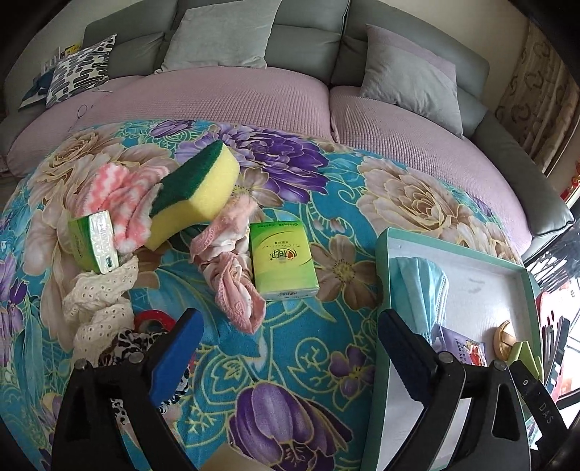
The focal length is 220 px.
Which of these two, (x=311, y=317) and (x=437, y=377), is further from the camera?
(x=311, y=317)

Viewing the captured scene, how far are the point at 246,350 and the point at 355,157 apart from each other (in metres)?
0.293

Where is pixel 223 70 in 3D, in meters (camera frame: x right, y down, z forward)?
(-0.195, -0.532, 0.479)

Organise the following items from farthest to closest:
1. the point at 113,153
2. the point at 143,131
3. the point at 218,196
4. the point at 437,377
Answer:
the point at 143,131, the point at 113,153, the point at 218,196, the point at 437,377

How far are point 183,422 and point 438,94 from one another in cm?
94.2

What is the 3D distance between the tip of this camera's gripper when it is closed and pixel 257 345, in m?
0.048

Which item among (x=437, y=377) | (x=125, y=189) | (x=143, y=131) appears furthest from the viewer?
(x=143, y=131)

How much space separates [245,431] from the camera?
117mm

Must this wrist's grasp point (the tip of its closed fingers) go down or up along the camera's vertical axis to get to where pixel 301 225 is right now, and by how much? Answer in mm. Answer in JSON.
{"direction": "up", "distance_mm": 56}

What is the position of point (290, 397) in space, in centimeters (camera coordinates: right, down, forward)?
(0.1, 10.7, 13.6)

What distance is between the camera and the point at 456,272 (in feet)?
0.680

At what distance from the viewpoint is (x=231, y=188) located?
0.149m

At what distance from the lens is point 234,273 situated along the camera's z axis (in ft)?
0.460

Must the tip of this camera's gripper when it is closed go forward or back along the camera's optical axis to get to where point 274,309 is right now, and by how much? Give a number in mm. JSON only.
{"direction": "forward", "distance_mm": 38}

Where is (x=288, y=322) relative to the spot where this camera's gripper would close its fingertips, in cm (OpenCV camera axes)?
(0.0, 2.2, 3.4)

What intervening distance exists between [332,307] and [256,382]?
0.281 feet

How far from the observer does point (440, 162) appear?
382mm

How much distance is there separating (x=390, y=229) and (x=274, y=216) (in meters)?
0.112

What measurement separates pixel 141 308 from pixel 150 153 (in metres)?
0.218

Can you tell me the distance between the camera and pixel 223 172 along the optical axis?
14.3cm

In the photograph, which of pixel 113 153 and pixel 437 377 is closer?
pixel 437 377

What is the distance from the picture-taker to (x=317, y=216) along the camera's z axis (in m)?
0.227

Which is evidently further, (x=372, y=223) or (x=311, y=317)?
(x=372, y=223)

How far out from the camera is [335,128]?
0.420 metres

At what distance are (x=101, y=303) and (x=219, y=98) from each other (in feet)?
1.441

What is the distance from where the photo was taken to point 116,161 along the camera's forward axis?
227 millimetres

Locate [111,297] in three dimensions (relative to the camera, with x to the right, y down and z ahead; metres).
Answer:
(-0.122, 0.033, 0.114)
